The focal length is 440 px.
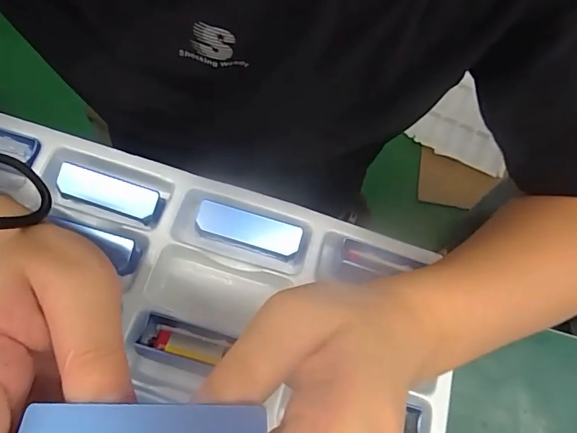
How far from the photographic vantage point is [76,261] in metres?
0.172

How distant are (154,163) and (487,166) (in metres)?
1.203

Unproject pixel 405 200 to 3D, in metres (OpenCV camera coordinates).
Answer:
(0.338, -0.046, 1.326)

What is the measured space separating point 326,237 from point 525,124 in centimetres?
14.6

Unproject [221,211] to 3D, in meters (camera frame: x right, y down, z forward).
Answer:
(-0.051, -0.003, 0.326)

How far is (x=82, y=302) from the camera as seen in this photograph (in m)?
0.157

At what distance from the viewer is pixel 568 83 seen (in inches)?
10.22

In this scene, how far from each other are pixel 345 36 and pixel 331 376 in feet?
0.610

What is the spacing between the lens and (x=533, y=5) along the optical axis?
0.744 ft

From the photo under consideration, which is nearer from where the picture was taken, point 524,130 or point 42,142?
point 524,130

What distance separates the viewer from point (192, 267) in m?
0.333

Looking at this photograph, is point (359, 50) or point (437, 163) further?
point (437, 163)

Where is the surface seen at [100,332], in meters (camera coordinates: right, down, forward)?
(-0.069, 0.043, 0.153)

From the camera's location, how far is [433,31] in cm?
24.5

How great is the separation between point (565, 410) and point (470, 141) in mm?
1031

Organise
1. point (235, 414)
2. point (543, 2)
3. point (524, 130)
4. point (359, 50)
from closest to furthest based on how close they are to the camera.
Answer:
point (235, 414), point (543, 2), point (359, 50), point (524, 130)

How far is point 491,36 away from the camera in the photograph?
0.245m

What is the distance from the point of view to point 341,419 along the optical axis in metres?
0.134

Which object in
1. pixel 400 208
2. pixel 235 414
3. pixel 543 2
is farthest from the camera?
pixel 400 208

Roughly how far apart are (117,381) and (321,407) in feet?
0.232

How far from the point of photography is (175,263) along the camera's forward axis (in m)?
0.332

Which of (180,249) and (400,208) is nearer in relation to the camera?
(180,249)

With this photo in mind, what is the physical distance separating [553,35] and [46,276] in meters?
0.264
